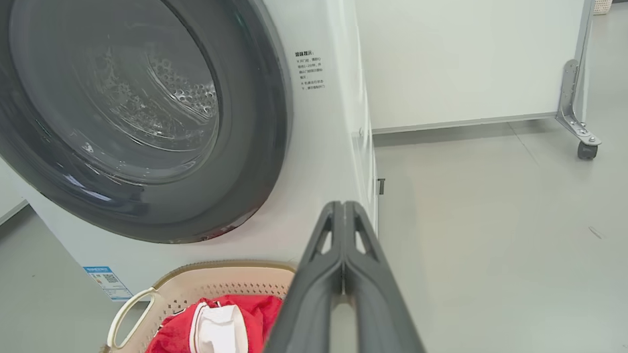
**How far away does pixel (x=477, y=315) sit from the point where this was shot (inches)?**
Around 21.5 inches

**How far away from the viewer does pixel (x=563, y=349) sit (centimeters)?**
Around 46.0 centimeters

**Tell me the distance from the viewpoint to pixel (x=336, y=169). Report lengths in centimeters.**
Around 46.7 centimeters

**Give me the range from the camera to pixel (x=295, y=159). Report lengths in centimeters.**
Around 46.7 centimeters

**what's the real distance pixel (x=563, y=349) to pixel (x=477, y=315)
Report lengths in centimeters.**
Around 13.4 centimeters

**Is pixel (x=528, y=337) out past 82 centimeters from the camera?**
Nope

